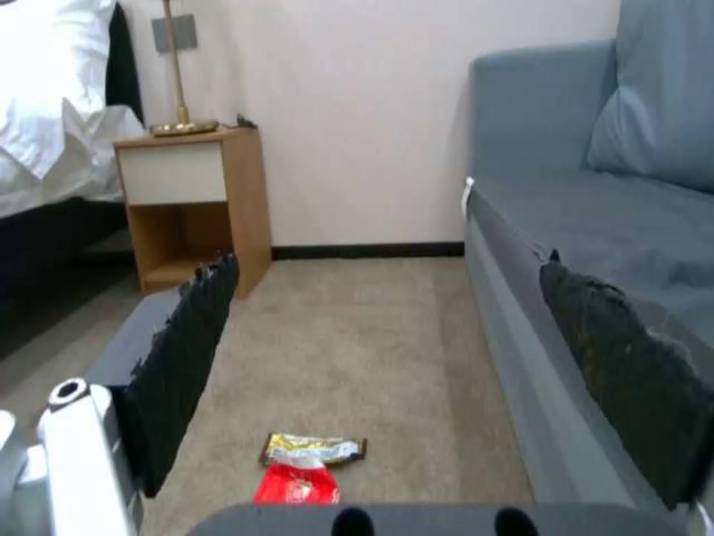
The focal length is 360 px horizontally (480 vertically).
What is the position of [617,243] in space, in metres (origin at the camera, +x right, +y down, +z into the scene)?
(0.397, -0.027, 0.556)

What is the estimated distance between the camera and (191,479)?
2.280 feet

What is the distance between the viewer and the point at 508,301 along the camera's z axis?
0.677 metres

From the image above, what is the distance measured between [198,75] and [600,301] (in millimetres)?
1673

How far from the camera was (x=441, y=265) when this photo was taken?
4.765 ft

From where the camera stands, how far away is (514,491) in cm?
65.0

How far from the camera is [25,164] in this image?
3.085 feet

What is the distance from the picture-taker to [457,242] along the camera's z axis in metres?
1.496

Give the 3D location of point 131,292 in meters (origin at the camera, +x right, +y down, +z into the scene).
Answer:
(-0.891, 0.072, 1.412)

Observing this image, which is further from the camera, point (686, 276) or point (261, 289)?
point (261, 289)

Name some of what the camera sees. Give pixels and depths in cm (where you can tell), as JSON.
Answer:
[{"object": "red packet", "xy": [298, 485], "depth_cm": 63.2}, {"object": "wrapper", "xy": [312, 450]}]

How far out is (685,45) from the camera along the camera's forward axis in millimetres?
868

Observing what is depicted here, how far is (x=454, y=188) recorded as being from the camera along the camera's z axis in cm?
144.5

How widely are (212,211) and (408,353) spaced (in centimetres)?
101.4

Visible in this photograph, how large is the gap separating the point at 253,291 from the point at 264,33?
0.749 m

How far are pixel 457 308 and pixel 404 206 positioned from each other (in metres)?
0.441

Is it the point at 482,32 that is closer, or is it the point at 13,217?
the point at 13,217

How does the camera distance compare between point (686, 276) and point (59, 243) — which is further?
point (59, 243)
